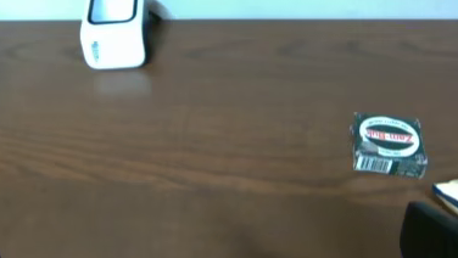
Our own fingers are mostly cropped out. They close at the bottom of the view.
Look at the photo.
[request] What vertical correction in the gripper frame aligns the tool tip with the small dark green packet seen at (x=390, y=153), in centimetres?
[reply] 12.8 down
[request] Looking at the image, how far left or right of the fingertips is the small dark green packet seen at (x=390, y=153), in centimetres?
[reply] 19.2 right
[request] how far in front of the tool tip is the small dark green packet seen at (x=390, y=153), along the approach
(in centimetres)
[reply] 25.3
